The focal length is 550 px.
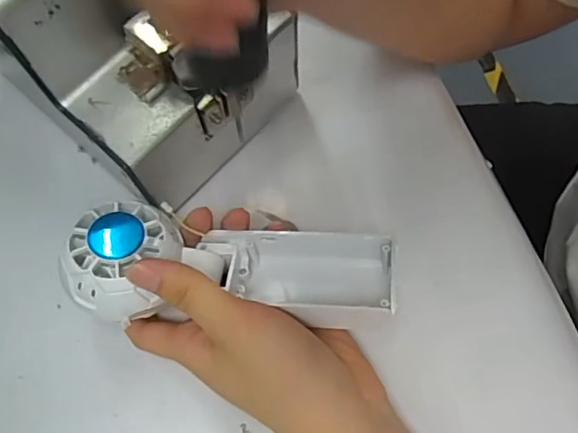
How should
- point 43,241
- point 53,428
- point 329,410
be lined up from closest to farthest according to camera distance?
point 329,410 → point 53,428 → point 43,241

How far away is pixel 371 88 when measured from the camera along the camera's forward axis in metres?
0.365

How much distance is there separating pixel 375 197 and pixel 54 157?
0.222 m

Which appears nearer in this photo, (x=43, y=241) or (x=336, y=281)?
(x=336, y=281)

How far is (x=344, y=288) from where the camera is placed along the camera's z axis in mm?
293

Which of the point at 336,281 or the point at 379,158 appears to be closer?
the point at 336,281

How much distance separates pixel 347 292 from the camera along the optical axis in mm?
293

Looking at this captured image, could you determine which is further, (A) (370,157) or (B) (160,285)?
(A) (370,157)

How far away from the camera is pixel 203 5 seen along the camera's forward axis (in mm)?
171

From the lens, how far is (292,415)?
0.241 metres

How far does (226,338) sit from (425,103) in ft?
0.683

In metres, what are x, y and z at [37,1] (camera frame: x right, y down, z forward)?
(-0.108, -0.093, 0.234)

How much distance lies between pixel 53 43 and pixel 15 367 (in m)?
0.180

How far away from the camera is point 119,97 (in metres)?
0.281

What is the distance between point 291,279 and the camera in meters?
0.298

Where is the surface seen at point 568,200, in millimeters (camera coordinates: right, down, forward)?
(249, -14, 496)

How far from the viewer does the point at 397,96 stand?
364 mm

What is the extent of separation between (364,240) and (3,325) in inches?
8.50

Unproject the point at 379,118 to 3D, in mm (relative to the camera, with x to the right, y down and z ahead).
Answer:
(60, -65, 367)

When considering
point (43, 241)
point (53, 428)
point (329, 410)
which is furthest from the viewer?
point (43, 241)

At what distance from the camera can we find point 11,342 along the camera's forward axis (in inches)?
12.37

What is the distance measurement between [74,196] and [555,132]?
51.1 centimetres

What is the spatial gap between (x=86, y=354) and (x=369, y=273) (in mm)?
168
